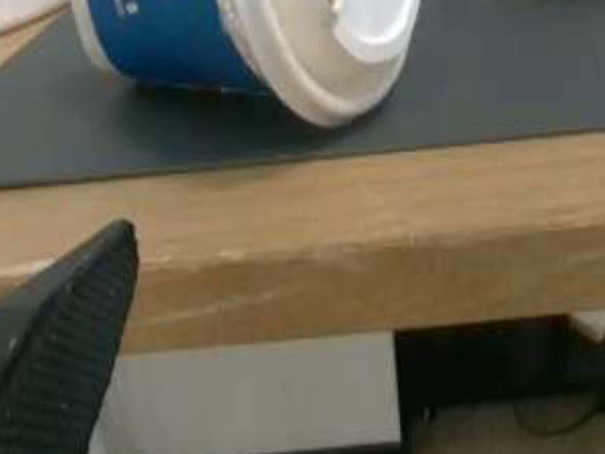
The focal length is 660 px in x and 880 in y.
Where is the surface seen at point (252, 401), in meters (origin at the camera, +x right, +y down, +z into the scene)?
(-0.080, 0.217, 1.129)

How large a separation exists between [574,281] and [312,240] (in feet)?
0.226

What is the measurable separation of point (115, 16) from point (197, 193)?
68 millimetres

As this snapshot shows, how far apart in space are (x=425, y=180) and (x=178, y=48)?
90mm

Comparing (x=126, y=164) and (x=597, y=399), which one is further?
(x=597, y=399)

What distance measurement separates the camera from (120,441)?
1.130m

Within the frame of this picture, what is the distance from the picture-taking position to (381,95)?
22.1 cm

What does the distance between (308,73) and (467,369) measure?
1.074 m

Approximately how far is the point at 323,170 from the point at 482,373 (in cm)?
105.1

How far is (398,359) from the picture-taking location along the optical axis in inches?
43.33

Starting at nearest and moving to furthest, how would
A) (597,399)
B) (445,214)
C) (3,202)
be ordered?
(445,214) < (3,202) < (597,399)

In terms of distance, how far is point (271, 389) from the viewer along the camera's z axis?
111.7 cm

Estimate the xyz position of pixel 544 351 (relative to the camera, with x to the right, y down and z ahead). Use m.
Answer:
(0.444, 0.171, 1.192)

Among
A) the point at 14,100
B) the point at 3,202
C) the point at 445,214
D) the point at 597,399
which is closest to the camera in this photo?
the point at 445,214

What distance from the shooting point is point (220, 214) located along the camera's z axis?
19.6 centimetres

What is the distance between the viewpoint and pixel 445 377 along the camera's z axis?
119.3 centimetres

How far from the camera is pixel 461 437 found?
45.75 inches

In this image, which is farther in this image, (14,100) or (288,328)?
(14,100)

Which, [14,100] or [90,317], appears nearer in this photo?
[90,317]

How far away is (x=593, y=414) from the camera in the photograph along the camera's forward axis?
3.749 feet

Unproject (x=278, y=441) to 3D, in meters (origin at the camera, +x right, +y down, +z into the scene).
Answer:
(-0.038, 0.271, 1.152)

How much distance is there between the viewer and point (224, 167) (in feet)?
0.713
